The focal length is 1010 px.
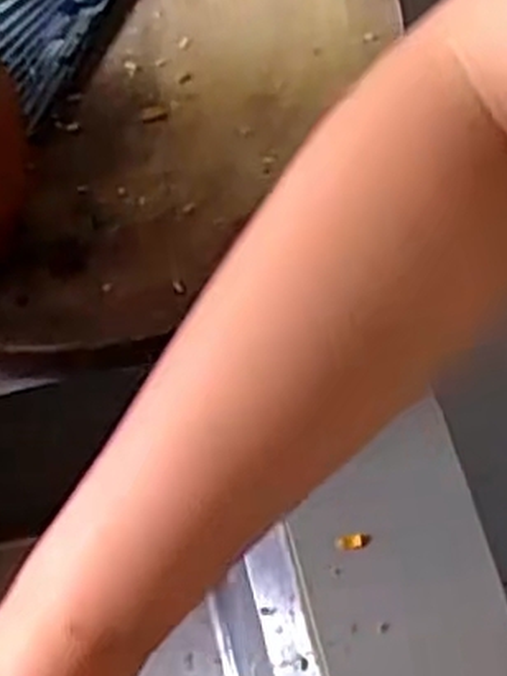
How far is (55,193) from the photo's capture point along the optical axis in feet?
1.787

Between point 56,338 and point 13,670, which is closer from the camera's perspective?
point 13,670

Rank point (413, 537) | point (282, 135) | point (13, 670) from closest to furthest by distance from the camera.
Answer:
point (13, 670)
point (413, 537)
point (282, 135)

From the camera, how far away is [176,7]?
59.9cm

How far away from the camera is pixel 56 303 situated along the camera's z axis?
1.706ft

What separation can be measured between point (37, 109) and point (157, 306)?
0.438 feet

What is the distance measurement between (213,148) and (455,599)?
0.872 feet

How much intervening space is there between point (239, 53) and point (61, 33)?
9.9 centimetres

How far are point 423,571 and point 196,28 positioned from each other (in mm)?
323

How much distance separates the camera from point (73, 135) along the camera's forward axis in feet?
1.844

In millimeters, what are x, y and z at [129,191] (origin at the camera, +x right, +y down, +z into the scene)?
(-67, -76, 551)

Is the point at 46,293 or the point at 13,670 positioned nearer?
the point at 13,670

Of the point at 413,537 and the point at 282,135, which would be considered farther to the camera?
the point at 282,135

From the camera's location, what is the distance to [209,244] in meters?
0.536

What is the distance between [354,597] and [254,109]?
10.52 inches

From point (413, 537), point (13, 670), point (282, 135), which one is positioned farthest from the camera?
point (282, 135)

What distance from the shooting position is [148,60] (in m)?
0.584

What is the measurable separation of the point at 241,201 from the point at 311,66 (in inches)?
3.68

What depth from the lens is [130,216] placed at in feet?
1.790

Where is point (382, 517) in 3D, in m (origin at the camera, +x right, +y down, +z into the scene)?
(0.063, 0.088, 0.495)

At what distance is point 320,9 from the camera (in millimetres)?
605

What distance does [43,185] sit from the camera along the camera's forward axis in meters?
0.545

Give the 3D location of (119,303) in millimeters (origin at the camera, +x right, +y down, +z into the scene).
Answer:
(-69, -17, 523)
